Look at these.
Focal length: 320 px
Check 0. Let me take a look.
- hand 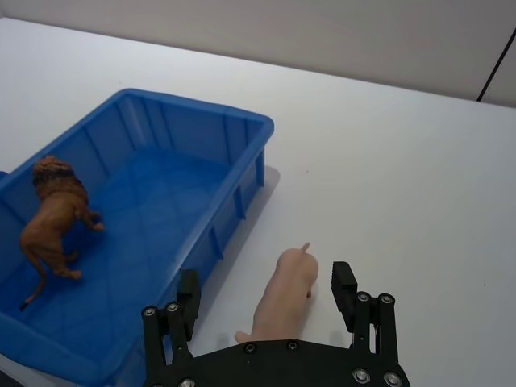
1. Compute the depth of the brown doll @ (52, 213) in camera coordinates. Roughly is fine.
249mm
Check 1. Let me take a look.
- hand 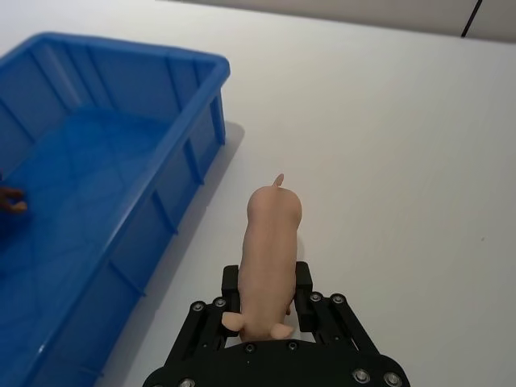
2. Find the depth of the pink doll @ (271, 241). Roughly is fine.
159mm
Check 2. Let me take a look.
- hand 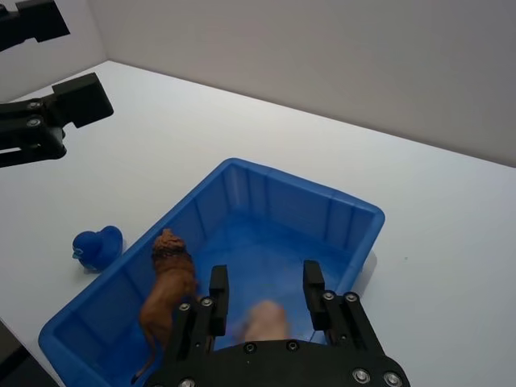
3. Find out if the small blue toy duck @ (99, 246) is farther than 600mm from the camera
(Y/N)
N
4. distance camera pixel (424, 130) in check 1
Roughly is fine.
286mm
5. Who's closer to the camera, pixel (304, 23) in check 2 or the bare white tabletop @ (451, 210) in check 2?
the bare white tabletop @ (451, 210) in check 2
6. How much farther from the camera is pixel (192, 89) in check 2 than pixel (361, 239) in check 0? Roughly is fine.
358mm
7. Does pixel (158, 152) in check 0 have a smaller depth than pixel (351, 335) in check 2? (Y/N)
N
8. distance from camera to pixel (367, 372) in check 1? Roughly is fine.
99mm
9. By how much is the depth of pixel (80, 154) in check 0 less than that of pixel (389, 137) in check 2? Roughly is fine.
182mm
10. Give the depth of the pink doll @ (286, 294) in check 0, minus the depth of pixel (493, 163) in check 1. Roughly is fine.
-57mm
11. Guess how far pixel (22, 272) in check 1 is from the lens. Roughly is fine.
211mm
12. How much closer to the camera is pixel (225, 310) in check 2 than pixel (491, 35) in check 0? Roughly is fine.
228mm
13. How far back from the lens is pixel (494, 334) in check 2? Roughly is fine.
272mm
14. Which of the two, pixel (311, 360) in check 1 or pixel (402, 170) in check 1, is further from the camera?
pixel (402, 170) in check 1
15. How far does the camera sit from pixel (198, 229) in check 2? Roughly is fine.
335mm
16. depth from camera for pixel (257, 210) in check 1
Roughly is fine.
165mm
